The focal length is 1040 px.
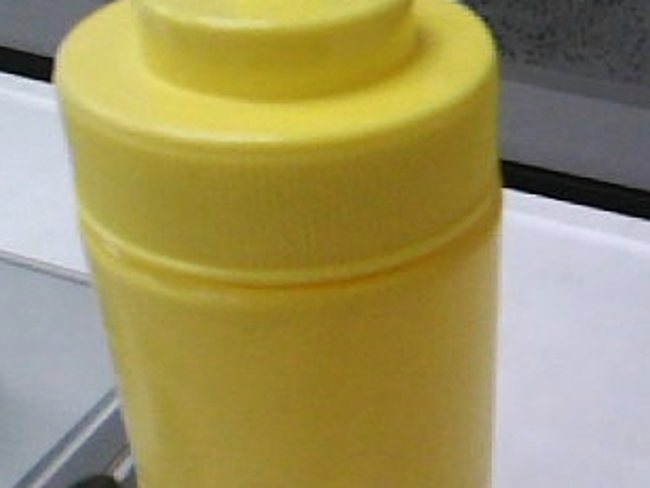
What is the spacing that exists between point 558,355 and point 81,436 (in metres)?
0.154

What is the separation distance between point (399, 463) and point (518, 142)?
29.3 cm

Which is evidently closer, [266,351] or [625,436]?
[266,351]

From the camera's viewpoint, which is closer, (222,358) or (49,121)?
(222,358)

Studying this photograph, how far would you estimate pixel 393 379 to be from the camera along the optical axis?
0.141 metres

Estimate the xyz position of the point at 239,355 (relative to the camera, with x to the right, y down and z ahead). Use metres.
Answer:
(-0.011, 0.015, 0.139)

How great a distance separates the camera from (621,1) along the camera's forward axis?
35.8 centimetres

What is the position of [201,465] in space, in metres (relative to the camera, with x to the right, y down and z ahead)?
(-0.018, 0.032, 0.154)

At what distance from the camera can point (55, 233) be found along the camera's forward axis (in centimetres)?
41.6

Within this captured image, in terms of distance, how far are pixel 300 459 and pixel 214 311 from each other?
2.7cm

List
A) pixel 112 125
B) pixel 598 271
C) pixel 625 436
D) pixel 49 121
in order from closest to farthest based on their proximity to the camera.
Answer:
pixel 112 125 → pixel 625 436 → pixel 598 271 → pixel 49 121

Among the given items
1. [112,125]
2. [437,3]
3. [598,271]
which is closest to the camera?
[112,125]

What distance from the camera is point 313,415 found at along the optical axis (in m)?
0.143

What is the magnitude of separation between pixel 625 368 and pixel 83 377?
6.57 inches

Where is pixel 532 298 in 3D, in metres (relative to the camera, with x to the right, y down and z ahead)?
(0.073, 0.019, 0.362)

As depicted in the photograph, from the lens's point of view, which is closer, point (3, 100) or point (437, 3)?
point (437, 3)

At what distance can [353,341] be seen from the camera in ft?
0.448

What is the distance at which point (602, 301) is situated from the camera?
359 mm

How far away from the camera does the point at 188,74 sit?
5.26 inches

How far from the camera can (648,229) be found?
39.4 centimetres

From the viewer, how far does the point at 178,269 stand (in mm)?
135

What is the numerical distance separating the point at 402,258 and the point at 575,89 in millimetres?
281

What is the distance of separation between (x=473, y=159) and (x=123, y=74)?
47 millimetres
